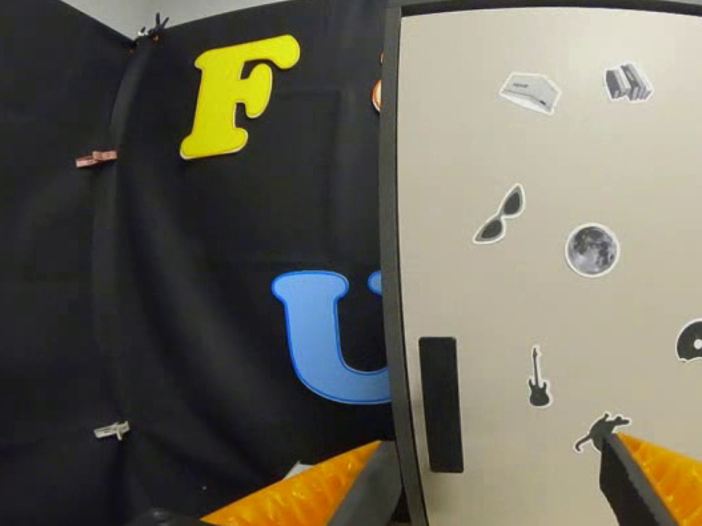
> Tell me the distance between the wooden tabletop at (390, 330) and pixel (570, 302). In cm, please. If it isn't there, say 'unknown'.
unknown
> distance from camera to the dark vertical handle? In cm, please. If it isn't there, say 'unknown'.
35.7
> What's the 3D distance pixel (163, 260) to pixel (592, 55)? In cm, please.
104.8
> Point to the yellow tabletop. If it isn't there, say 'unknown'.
unknown
